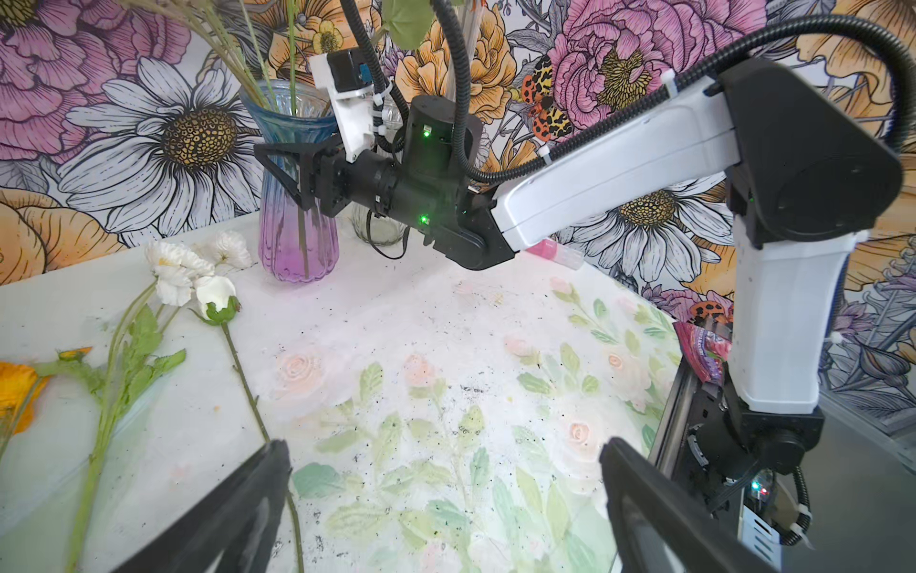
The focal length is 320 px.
[request] To get the vase seen at <297, 249> onto the smooth stem seen at <253, 402>, is the required image direction down or up?
[reply] Down
[request] Must the smooth stem seen at <253, 402> travel right to line up horizontally with the gripper, which stays where it is?
[reply] Yes
[request] Which way sideways should the vase seen at <297, 249> move so that it sits halfway across the photo horizontally?
[reply] Right
